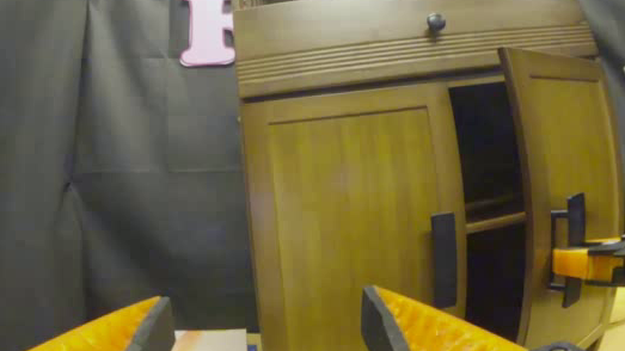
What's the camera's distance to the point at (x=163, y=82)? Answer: 113.5 cm
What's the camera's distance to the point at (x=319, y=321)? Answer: 53.2 cm
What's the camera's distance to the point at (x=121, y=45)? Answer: 112.1 cm
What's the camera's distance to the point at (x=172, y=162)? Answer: 110.6 cm
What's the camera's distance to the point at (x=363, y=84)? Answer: 53.6 cm
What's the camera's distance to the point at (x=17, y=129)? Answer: 77.8 cm
